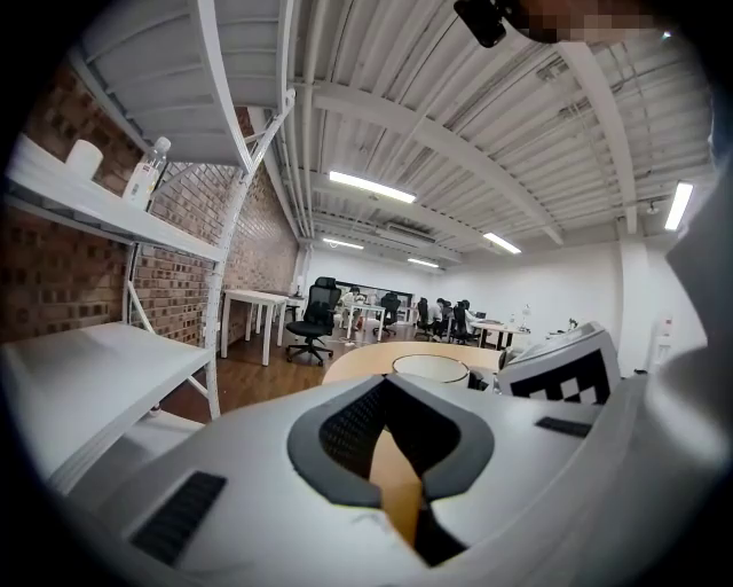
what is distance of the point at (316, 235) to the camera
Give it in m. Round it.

About 4.23 m

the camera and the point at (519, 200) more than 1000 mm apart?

Yes

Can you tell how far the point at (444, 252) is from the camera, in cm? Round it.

About 469 cm

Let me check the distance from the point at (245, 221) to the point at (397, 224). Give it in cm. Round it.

About 313 cm

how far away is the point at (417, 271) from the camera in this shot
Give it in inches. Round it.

About 188 in

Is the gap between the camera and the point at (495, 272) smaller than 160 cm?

No

